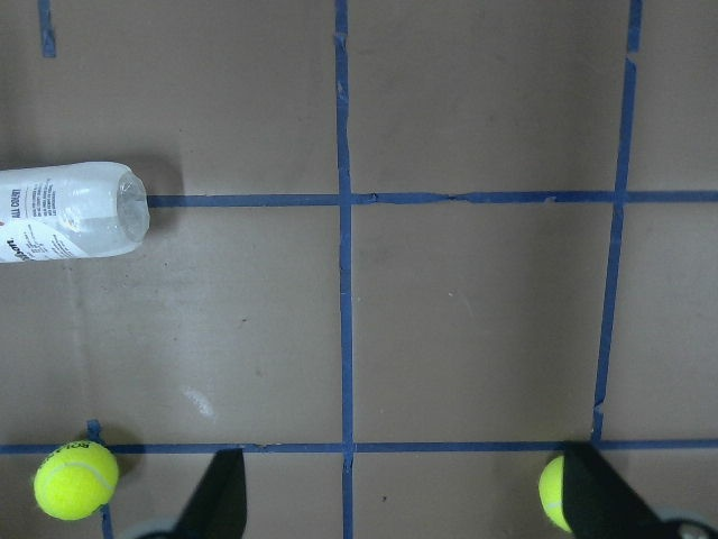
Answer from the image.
(1) what is distance of pixel [467, 505] to the camera
Measure in inches. Digits only.
Solution: 20.3
(2) From the camera, how far is pixel [364, 131] in inches? Digits only.
Solution: 17.3
(3) Depth to pixel [405, 254], please. Measure in inches. Digits only.
Solution: 18.2
(4) camera to pixel [3, 303] distance pls
Measure in inches. Digits only.
Solution: 18.7
(5) Tell me the distance from the viewpoint to pixel [315, 221]. Measure in inches. Digits only.
Solution: 18.0
